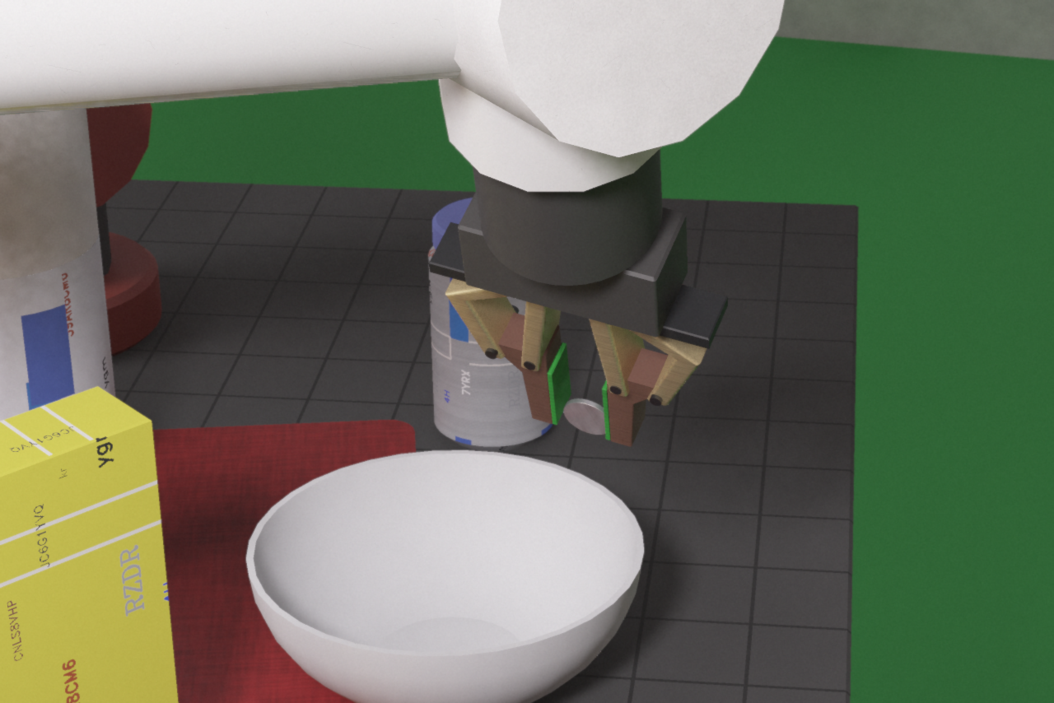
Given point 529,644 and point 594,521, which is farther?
point 594,521

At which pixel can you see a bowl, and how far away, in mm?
(445, 576), 1112 mm

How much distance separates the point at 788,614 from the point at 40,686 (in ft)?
1.170

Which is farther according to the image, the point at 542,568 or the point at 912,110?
the point at 912,110

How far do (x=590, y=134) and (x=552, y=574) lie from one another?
0.447 metres

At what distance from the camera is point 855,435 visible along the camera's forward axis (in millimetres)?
3178

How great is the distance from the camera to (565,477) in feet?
3.600

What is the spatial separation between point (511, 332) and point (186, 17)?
10.50 inches

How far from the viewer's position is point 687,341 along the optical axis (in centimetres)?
82.9

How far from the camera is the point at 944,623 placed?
9.114 ft

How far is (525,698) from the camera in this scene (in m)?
1.001

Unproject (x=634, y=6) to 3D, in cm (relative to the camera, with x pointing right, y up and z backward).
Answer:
(2.9, 9.4, -67.2)

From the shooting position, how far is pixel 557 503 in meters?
1.103

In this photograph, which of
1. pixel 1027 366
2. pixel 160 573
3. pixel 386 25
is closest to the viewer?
pixel 386 25

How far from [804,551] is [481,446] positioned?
0.181m

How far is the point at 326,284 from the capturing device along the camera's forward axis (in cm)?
142.6

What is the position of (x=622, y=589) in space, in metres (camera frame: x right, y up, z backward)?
(0.039, -0.098, -1.008)

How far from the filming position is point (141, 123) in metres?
1.314
